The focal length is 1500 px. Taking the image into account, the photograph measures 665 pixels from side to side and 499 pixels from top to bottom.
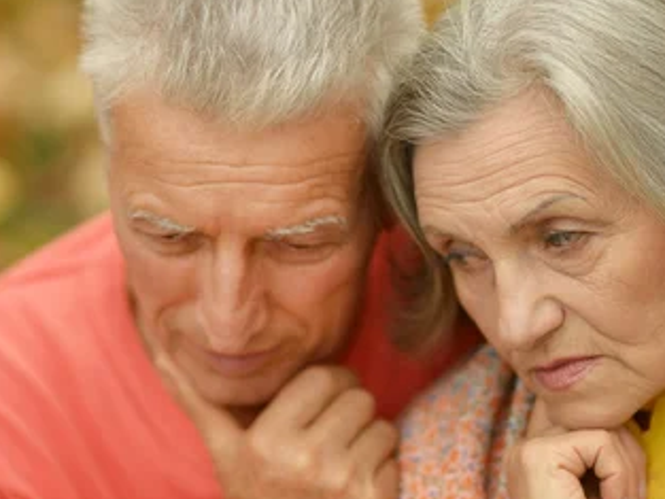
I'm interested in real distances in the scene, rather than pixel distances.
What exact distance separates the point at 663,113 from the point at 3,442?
4.13 feet

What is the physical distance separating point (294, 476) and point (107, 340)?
458 millimetres

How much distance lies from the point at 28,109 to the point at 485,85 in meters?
2.70

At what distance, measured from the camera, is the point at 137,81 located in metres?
2.30

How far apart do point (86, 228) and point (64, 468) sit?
1.73 feet

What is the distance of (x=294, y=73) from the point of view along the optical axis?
7.28 ft

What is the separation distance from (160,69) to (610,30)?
67 centimetres

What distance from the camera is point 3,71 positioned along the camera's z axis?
474cm

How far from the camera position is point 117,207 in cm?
242

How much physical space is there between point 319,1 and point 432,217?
37 centimetres

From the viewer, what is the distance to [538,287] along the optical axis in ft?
7.11

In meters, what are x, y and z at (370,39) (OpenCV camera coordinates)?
(0.06, -0.32, 2.33)

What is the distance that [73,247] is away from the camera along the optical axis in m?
2.88

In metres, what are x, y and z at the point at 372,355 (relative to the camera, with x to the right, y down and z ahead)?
(0.08, 0.20, 2.82)

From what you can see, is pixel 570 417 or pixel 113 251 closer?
pixel 570 417

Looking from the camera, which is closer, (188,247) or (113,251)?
(188,247)

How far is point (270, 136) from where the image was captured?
2.26 metres

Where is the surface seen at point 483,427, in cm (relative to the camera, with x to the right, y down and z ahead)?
(25, 29, 246)

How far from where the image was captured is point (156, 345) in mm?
2656

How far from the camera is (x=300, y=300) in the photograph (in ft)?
7.91

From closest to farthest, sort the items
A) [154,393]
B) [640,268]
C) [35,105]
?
[640,268], [154,393], [35,105]

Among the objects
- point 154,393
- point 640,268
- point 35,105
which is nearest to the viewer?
point 640,268
